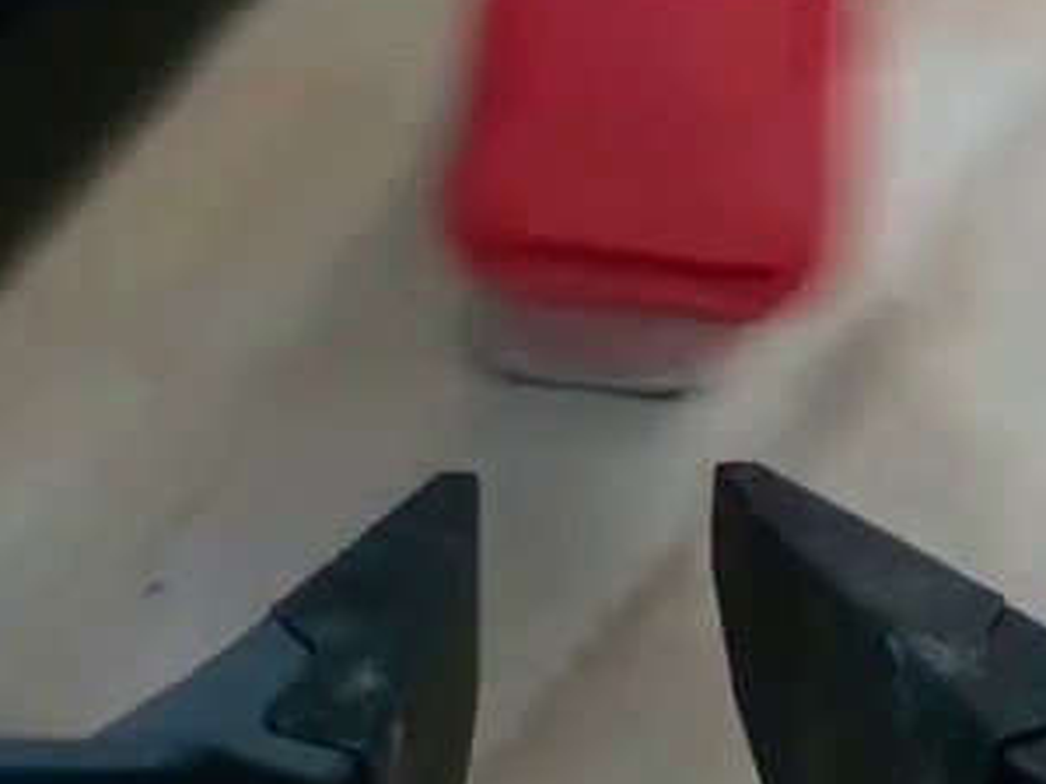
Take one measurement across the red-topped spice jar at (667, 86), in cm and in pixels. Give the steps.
Real span: about 4.6 cm
Edge pixels: (466, 64), (852, 107)
Apparent span = sqrt((852 - 466)^2 + (107 - 64)^2) = 388 px
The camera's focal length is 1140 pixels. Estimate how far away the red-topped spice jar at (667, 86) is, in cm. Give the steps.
Distance from the camera = focal length * real span / apparent span = 1140 * 4.6 / 388 = 13.5 cm
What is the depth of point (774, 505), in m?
0.092
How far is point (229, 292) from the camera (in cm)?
21.9
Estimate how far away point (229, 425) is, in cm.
21.5
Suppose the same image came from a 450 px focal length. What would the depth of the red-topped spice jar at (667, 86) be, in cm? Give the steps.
Distance from the camera = focal length * real span / apparent span = 450 * 4.6 / 388 = 5.3 cm
